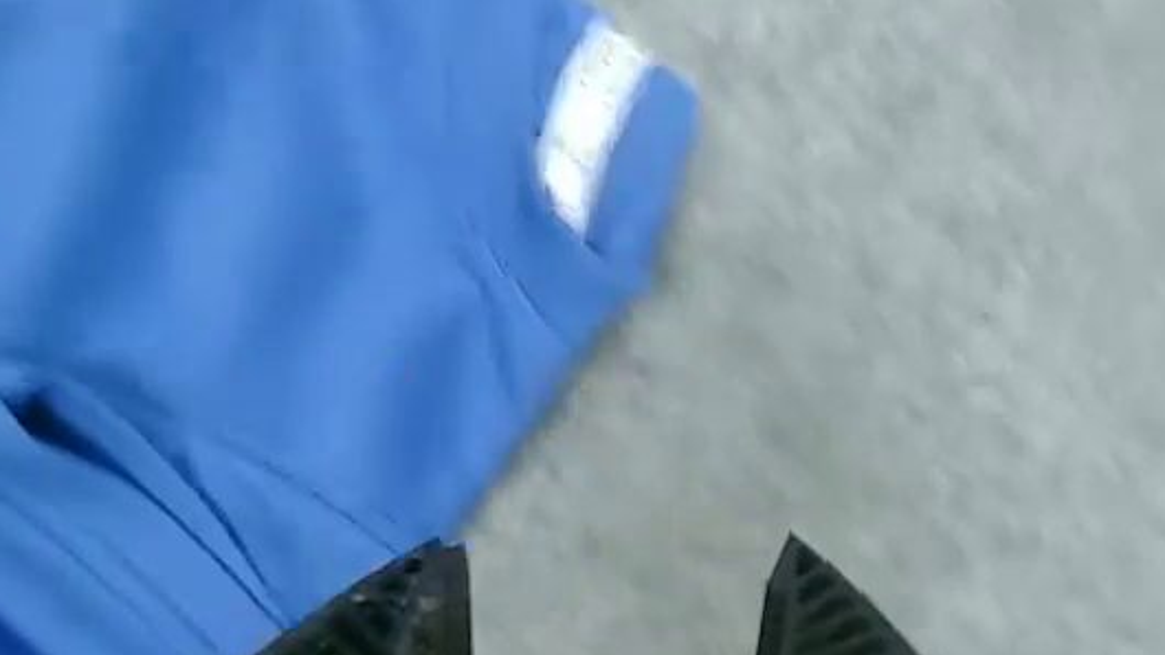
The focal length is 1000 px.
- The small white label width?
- 18 millimetres
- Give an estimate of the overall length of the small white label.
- 46 millimetres
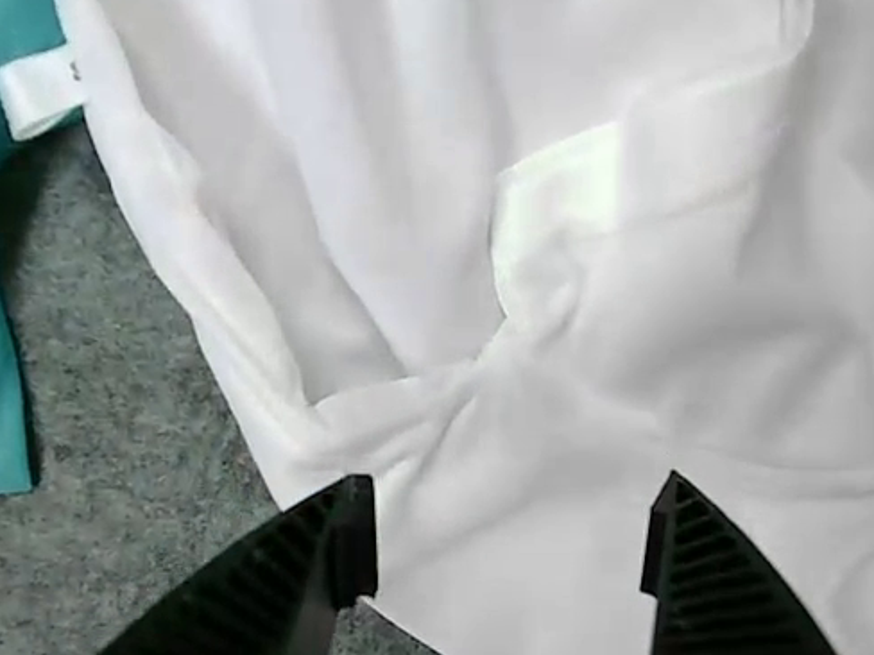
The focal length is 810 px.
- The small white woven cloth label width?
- 16 millimetres
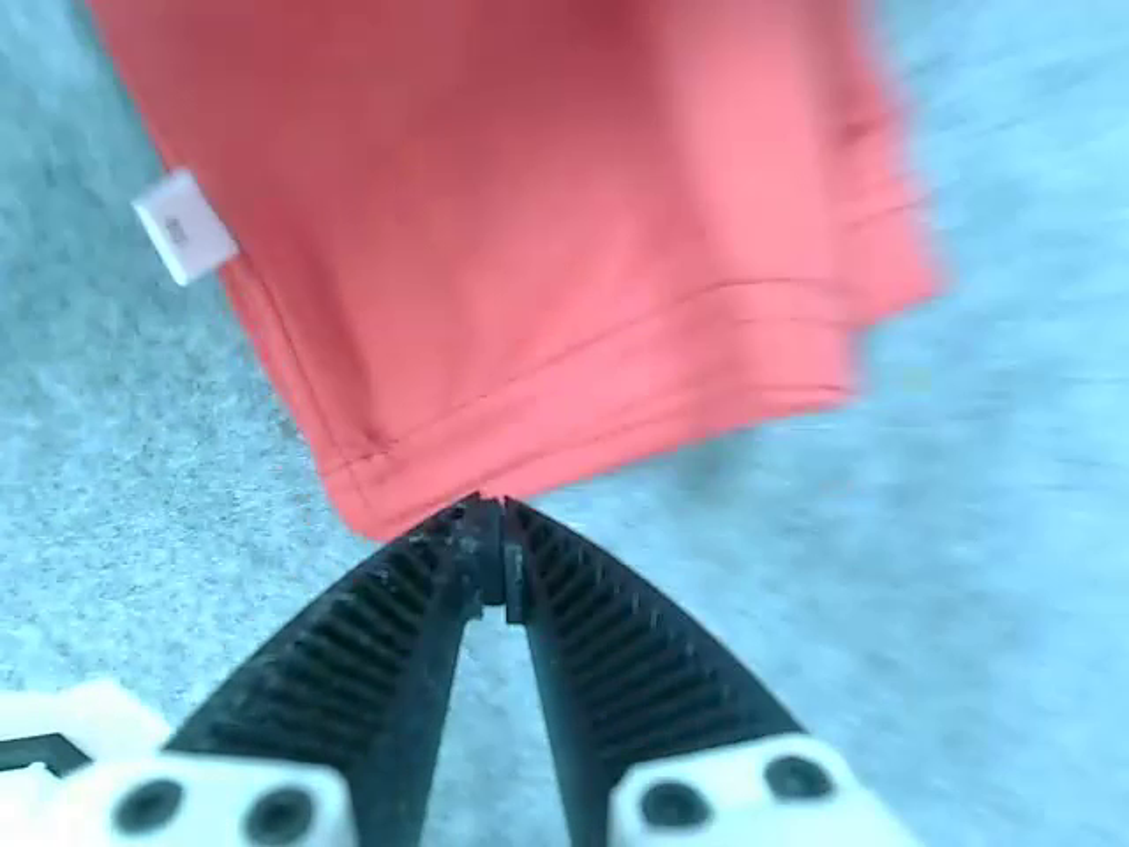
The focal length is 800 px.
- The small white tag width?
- 15 millimetres
